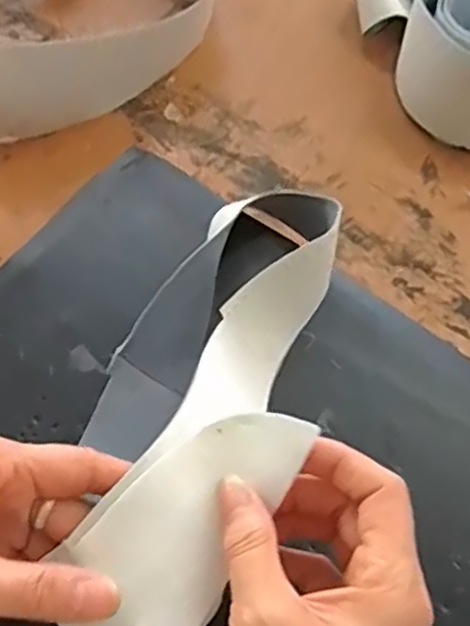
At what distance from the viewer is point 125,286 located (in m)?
0.41

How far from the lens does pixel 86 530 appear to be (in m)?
0.26

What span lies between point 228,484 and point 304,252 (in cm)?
15.1

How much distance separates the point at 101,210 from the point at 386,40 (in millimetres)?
258

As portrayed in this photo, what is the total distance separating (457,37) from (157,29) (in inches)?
7.51

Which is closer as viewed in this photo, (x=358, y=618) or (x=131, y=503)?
(x=358, y=618)

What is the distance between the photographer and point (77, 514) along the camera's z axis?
270 mm

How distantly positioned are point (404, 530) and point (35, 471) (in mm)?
142

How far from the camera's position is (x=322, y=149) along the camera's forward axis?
0.50 metres

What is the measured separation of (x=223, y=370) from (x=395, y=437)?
105 millimetres

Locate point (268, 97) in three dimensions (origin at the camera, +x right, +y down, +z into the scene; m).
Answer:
(0.023, -0.149, 0.517)

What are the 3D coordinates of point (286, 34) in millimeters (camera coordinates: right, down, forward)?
(37, -202, 549)

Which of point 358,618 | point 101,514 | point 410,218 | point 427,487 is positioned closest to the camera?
point 358,618

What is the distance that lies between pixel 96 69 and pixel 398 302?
246 millimetres

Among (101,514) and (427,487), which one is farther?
(427,487)

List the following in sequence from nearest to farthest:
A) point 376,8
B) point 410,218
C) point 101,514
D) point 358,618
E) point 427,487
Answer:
point 358,618, point 101,514, point 427,487, point 410,218, point 376,8

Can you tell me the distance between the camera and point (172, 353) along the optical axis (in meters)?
0.38

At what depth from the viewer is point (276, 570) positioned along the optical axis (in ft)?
0.80

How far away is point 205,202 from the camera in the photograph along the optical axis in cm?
44.7

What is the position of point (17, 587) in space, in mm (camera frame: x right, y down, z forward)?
(-78, 98, 231)

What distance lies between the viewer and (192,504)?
0.27 metres

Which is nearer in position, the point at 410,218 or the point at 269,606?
the point at 269,606

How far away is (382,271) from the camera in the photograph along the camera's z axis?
452 mm
